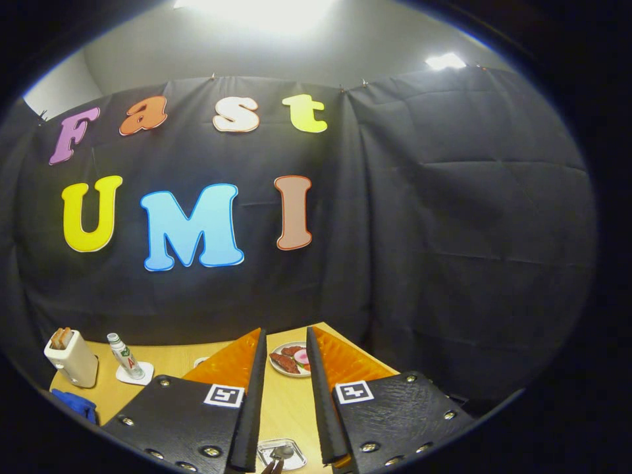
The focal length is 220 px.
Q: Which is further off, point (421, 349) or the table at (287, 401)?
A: The farther one is point (421, 349).
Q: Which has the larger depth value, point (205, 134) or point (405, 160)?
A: point (405, 160)
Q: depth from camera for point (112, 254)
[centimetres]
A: Close to 48 centimeters.
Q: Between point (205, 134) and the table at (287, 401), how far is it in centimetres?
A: Best guess: 103 centimeters.
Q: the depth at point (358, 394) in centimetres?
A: Somewhere near 6 centimeters.
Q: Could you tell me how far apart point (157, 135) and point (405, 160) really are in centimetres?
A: The distance is about 99 centimeters.
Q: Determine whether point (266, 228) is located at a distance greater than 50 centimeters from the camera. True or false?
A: true
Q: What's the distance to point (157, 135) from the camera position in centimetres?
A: Depth: 55 centimeters.
